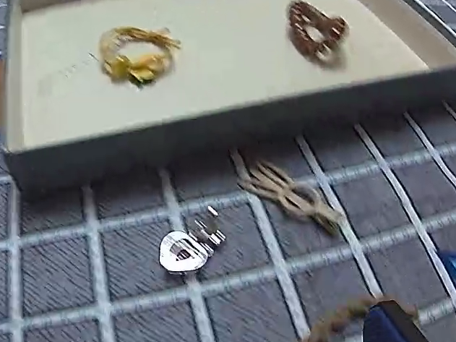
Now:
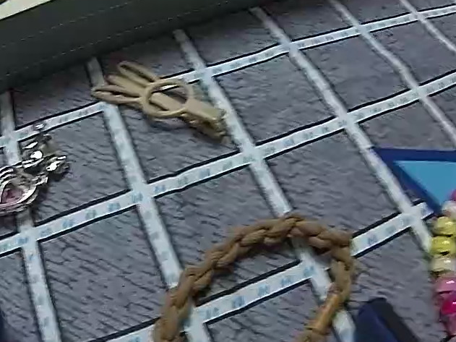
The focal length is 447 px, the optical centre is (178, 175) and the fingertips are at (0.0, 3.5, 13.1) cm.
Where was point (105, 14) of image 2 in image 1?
[251, 122]
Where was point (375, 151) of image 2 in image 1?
[437, 253]
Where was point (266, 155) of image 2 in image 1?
[365, 250]
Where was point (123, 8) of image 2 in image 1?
[265, 119]
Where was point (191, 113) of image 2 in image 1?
[318, 213]
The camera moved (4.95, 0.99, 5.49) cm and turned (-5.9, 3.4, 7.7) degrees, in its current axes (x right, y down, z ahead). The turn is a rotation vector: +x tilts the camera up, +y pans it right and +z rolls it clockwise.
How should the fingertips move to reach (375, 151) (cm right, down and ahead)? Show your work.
Same point in image 1: (437, 253)
Lens distortion: too large to triangulate
Estimated depth ≈ 14.8 cm
Right of the camera ≈ 7.0 cm
Down from the camera ≈ -0.8 cm
From the fingertips = (right, down, depth) - fingertips = (7.0, -0.8, 14.8) - (0.0, 3.5, 13.1) = (7.0, -4.3, 1.7) cm
Between the fingers? no
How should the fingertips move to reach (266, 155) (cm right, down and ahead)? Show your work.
Same point in image 1: (365, 250)
Lens distortion: too large to triangulate
Estimated depth ≈ 14.9 cm
Right of the camera = (x - centre x) × depth / focal length = (266 - 178) × 14.9 / 447 = 2.9 cm
Down from the camera = (y - centre y) × depth / focal length = (155 - 175) × 14.9 / 447 = -0.7 cm
From the fingertips = (right, down, depth) - fingertips = (2.9, -0.7, 14.9) - (0.0, 3.5, 13.1) = (2.9, -4.2, 1.8) cm
Between the fingers? no
